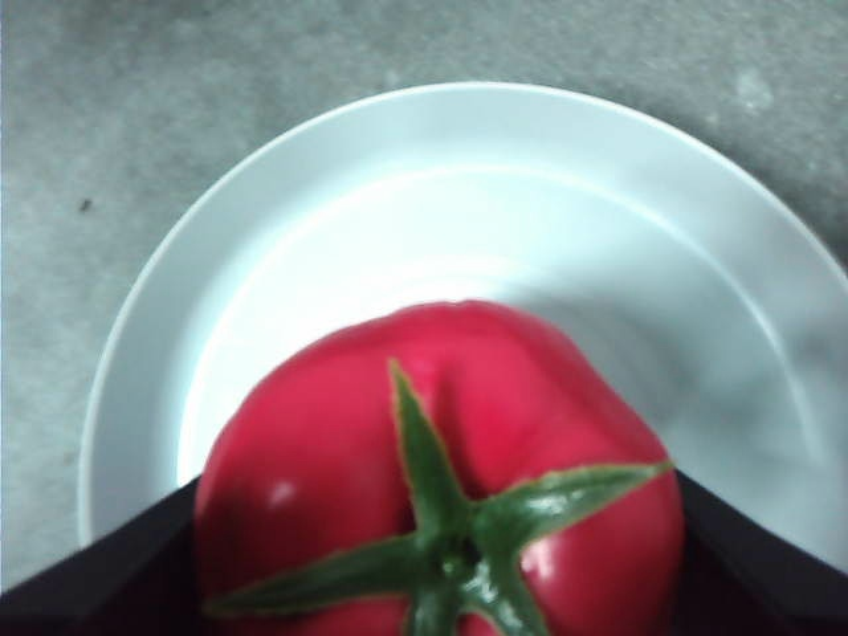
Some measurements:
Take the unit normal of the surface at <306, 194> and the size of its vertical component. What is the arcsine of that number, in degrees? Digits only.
53
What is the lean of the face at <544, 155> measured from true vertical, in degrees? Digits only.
55
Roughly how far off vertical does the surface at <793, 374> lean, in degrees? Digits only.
66
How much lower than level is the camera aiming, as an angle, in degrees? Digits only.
72
